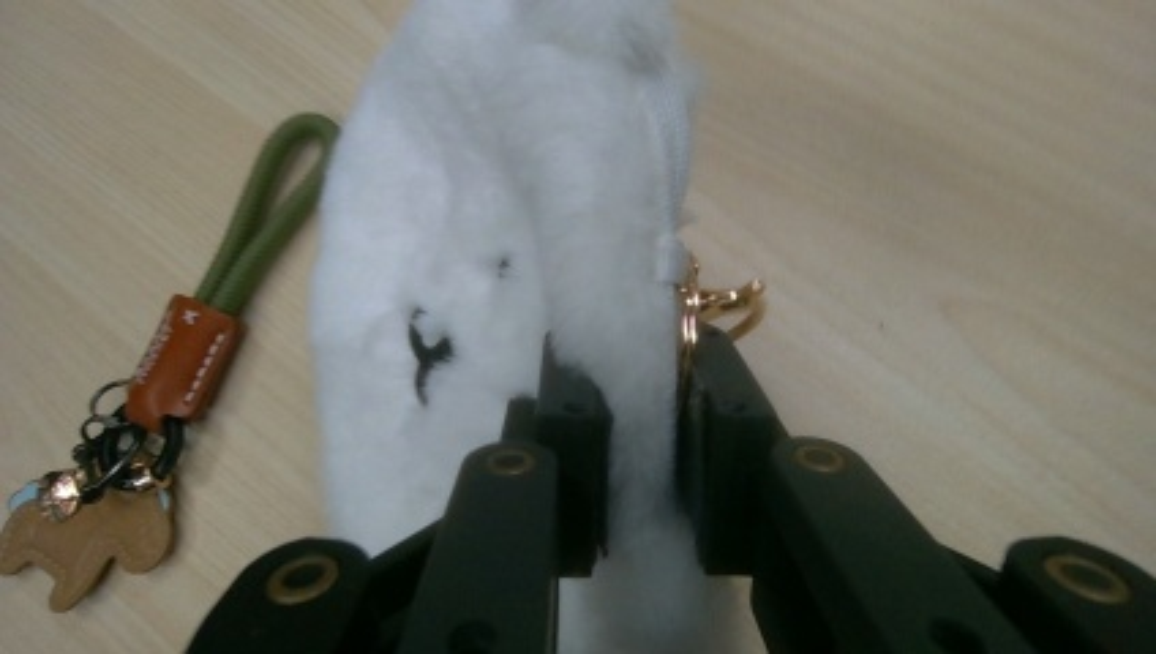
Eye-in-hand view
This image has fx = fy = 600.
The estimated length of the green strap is 66 millimeters.
